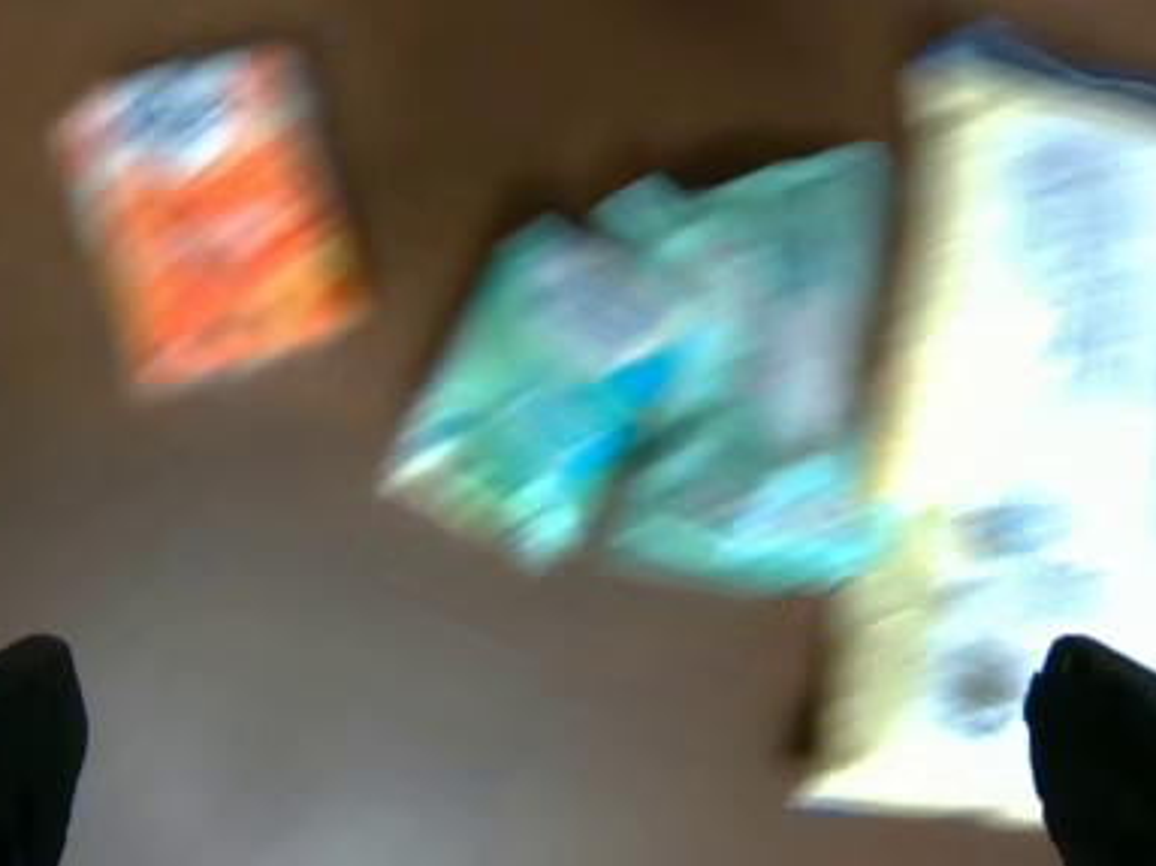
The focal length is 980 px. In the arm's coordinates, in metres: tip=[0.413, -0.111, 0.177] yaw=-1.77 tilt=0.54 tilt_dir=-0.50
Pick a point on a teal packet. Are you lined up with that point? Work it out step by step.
Teal packet: pixel (556, 366)
Where the gripper would land: (426, 508)
Gap right in the image: about 0.030 m
Gap up in the image: about 0.040 m
Image right, in the arm's axes = (cos(yaw), sin(yaw)) = (cos(-1.77), sin(-1.77)) = (-0.198, -0.980)
Image up, in the arm's axes = (-sin(yaw), cos(yaw)) = (0.980, -0.198)
Move = gap right * image right + gap up * image up = 0.030 * (-0.198, -0.980) + 0.040 * (0.980, -0.198) = (0.033, -0.037) m
Target = tip + move = (0.413, -0.111) + (0.033, -0.037) = (0.446, -0.148) m
Length of the move = sqrt(0.033^2 + (-0.037)^2) = 0.050 m
Lined up (within 0.02 m)? 0.050 >= 0.02, so no
